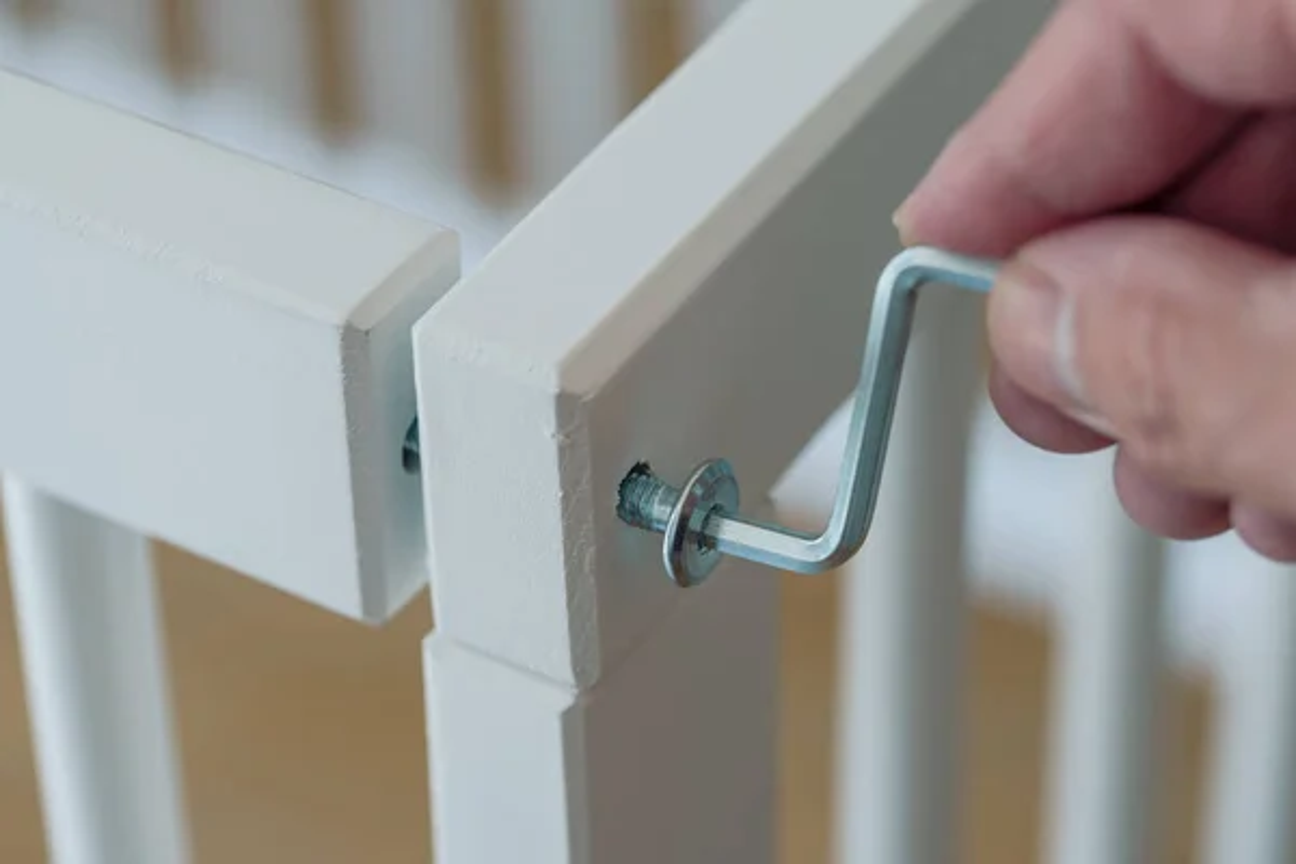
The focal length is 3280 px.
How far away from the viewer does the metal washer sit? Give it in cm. 35.0cm
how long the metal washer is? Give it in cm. 1.4cm
